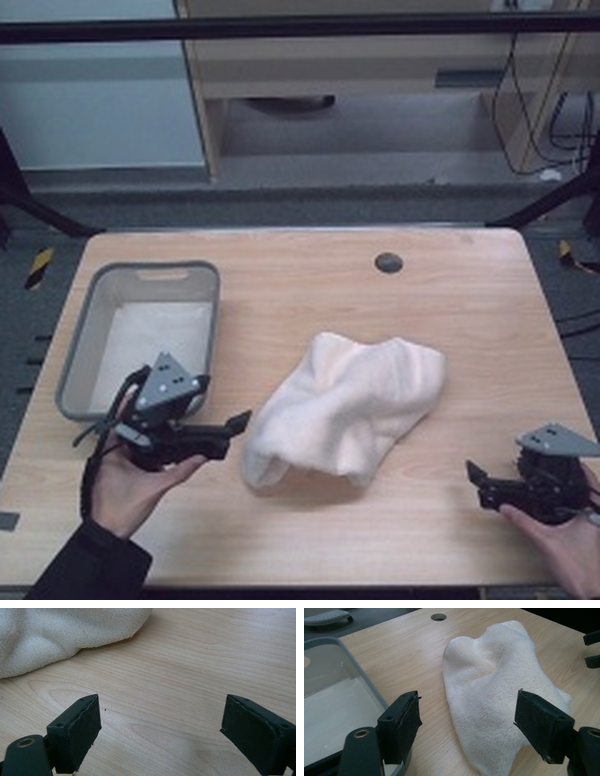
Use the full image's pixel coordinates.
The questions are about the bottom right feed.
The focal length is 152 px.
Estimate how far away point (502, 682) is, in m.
0.205
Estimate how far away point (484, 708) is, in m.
0.200
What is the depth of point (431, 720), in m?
0.253
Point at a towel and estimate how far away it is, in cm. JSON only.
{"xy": [499, 695], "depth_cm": 19.9}
